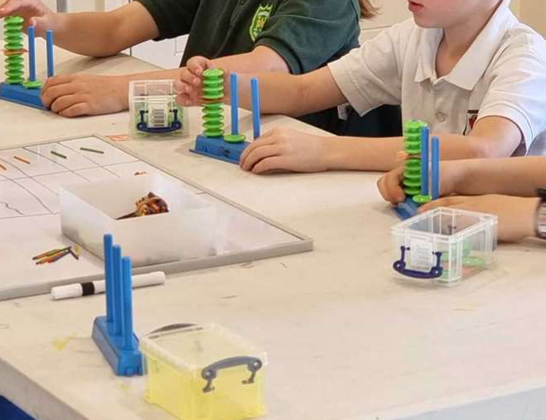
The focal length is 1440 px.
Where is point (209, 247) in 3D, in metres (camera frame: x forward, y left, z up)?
(1.41, 0.06, -0.04)

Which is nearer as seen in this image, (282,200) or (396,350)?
(396,350)

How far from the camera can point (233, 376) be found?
1017 mm

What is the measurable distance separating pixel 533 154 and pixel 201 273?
0.72 meters

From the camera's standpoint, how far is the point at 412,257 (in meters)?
1.34

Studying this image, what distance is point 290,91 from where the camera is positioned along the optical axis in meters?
2.11

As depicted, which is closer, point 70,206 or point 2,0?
point 70,206

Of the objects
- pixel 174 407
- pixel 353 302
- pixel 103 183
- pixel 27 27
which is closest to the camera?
pixel 174 407

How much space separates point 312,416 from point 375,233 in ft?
1.62

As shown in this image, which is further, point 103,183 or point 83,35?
point 83,35

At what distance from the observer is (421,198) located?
5.12ft

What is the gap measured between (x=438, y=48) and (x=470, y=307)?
85 cm

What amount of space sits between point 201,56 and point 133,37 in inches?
4.9

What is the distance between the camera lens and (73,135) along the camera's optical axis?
1.96 m

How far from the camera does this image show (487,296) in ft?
4.26

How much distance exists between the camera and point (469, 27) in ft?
6.54

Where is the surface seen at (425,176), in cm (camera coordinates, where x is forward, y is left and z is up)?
(157, -17, 4)

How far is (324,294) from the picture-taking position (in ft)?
4.29

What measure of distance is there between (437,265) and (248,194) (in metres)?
0.38

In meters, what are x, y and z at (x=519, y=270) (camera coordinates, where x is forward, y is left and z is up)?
(1.38, -0.23, -0.06)

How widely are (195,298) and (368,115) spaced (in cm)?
98

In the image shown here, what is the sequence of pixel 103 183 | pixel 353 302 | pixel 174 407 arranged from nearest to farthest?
1. pixel 174 407
2. pixel 353 302
3. pixel 103 183

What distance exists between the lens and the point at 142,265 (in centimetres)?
137
